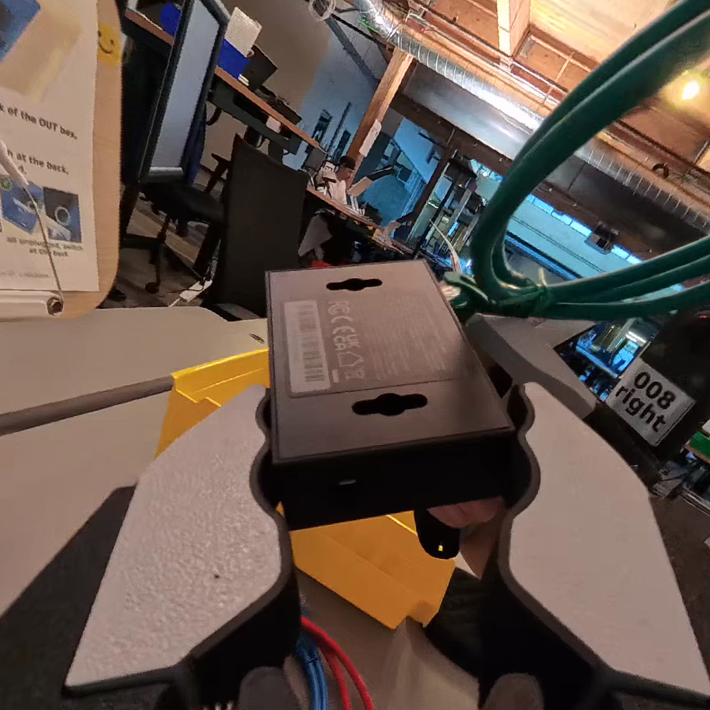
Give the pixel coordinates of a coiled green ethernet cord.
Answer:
(695, 92)

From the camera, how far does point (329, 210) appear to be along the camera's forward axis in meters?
5.00

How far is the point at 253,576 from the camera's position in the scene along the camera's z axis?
0.232 feet

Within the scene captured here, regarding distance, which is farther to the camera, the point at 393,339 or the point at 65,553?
the point at 393,339

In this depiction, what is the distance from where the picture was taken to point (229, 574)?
7.1 cm

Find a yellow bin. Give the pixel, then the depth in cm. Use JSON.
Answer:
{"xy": [370, 560], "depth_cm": 39.1}

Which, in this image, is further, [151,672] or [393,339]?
[393,339]

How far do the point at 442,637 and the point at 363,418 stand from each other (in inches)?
15.60

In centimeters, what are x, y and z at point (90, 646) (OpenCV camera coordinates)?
(-3.4, 3.8, 6.2)

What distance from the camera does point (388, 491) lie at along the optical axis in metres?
0.10

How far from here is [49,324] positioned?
605 mm

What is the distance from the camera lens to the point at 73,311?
1.216ft

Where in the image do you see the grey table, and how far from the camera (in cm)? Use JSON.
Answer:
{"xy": [6, 498], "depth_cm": 35.5}

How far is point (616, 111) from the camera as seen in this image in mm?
99

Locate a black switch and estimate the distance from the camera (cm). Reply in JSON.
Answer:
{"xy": [370, 361], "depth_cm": 12.2}

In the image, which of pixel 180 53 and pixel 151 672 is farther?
pixel 180 53

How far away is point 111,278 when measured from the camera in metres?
0.40

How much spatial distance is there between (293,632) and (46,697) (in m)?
0.03

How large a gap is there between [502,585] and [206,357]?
0.71m

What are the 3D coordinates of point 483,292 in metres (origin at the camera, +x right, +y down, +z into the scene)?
(0.043, -0.019, 0.160)

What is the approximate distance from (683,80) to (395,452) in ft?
19.72
